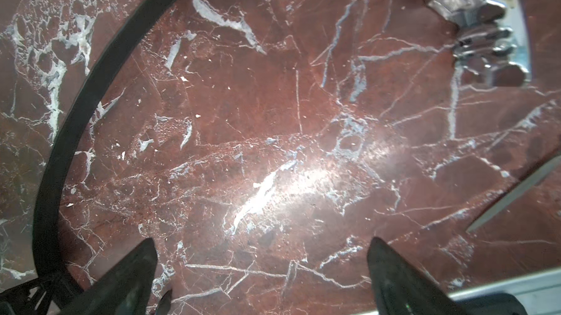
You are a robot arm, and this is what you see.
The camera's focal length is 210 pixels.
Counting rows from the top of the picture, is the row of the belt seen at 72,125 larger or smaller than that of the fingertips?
smaller
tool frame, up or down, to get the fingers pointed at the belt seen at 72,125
down
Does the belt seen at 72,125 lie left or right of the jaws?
left
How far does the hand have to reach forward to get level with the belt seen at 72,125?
approximately 18.3cm
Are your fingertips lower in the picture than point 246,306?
no
